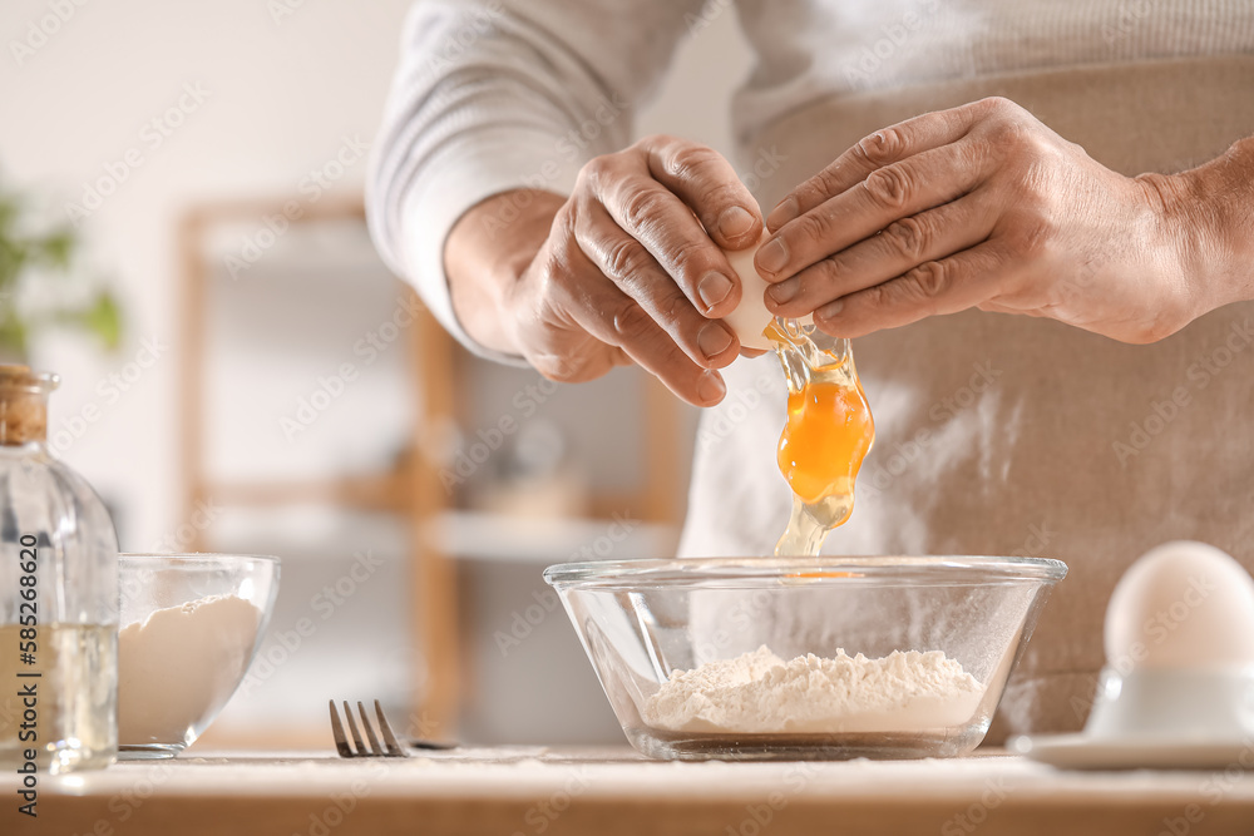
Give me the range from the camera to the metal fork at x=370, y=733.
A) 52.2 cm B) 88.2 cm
B)
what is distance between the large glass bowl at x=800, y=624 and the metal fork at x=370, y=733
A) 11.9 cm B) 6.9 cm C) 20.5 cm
C)
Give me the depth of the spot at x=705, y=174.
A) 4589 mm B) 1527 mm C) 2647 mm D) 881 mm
D)
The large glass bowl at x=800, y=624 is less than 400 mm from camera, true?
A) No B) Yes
A)
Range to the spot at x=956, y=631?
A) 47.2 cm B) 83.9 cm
B)
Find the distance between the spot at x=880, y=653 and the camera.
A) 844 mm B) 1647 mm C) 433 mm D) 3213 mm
A)
